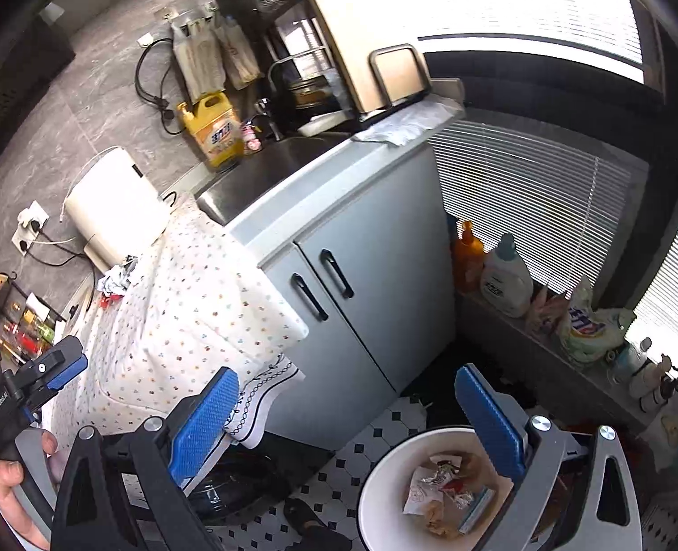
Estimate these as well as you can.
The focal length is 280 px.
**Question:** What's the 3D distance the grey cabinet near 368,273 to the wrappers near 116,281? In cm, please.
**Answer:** 52.5cm.

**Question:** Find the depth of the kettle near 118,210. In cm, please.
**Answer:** 45.4cm.

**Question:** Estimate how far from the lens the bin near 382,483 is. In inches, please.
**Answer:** 12.8in.

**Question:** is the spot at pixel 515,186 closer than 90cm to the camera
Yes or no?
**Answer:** Yes.

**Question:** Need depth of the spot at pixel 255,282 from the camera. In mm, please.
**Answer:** 361mm.

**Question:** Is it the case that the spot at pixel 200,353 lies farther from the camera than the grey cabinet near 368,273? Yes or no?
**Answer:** No.

